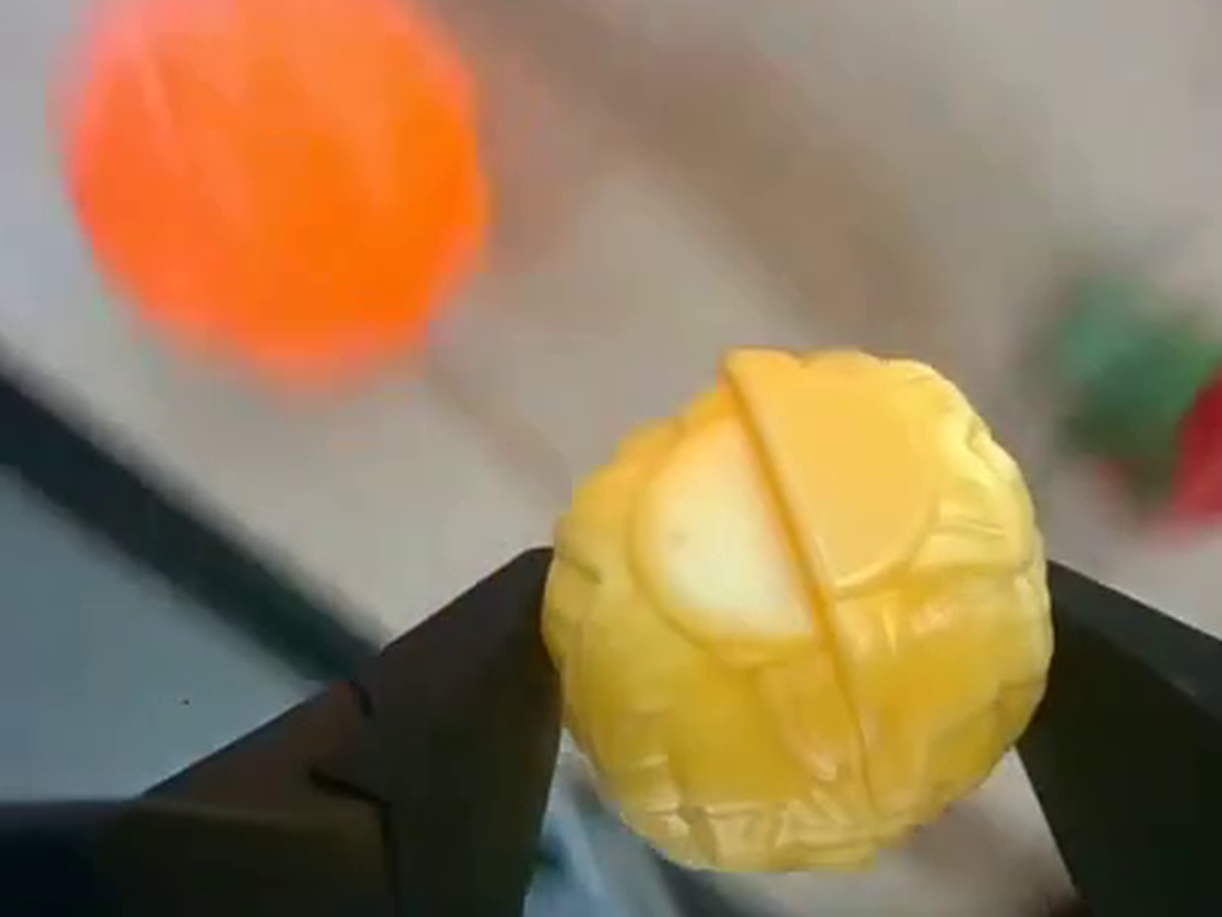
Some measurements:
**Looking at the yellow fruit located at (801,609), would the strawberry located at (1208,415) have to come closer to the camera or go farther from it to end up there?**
closer

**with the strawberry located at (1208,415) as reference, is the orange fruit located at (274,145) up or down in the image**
up

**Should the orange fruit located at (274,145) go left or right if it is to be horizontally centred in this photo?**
right

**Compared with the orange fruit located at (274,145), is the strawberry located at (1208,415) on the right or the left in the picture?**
right

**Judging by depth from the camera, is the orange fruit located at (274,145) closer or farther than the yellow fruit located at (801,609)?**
farther

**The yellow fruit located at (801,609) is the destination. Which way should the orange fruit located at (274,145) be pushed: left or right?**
right

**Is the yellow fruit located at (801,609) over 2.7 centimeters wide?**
yes

